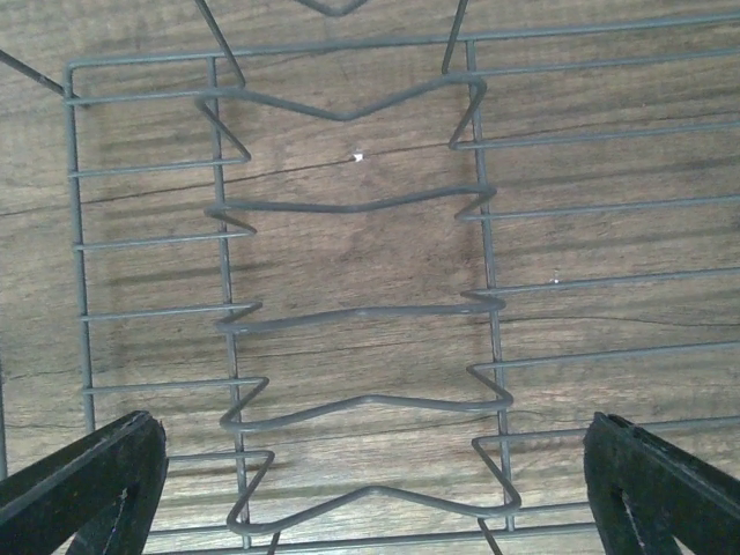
In image terms, is the dish rack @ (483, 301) left of the end effector?
A) Yes B) No
-> B
how far ahead along the gripper direction is the dish rack
A) 10.8 centimetres B) 57.2 centimetres C) 18.8 centimetres D) 32.8 centimetres
-> A
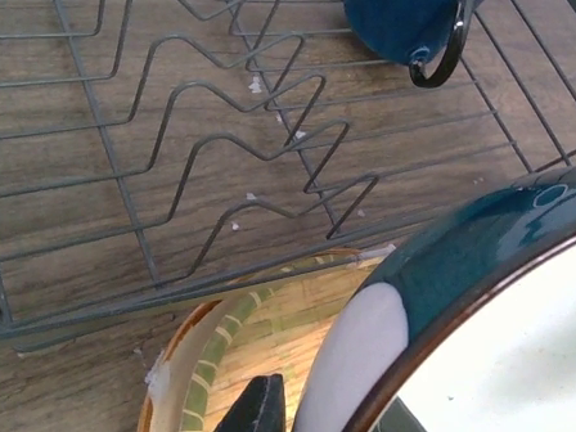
In image terms, is the woven plate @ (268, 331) left of the end effector?
A) Yes B) No
-> A
how far ahead along the gripper direction is the dish rack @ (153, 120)
A) 80.2 centimetres B) 153.8 centimetres C) 41.8 centimetres D) 21.8 centimetres
-> D
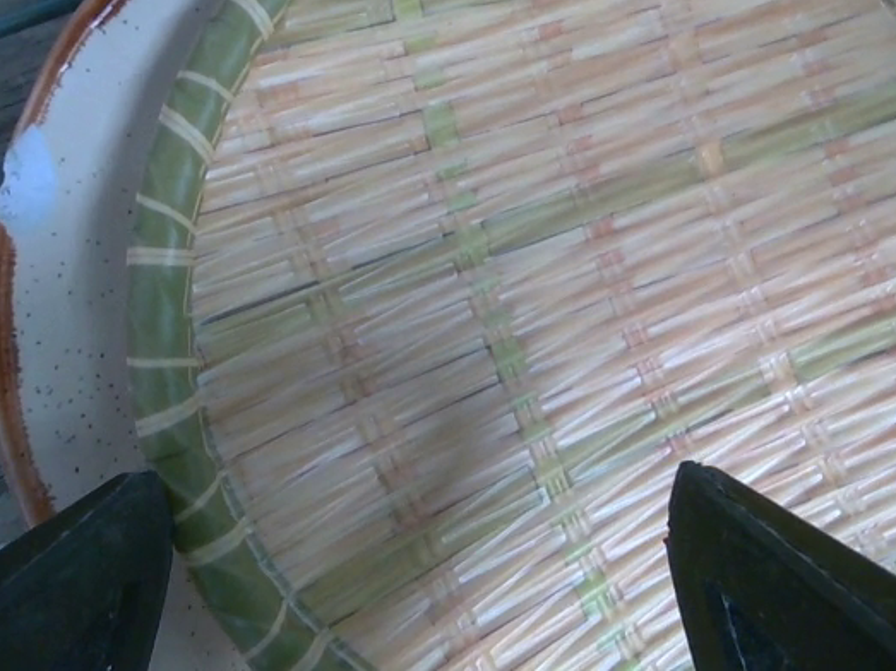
In image terms, is the yellow woven plate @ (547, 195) left of the end effector?
A) Yes B) No
-> B
how far ahead along the gripper direction is the yellow woven plate
A) 18.7 centimetres B) 9.7 centimetres C) 5.1 centimetres D) 2.6 centimetres
-> C
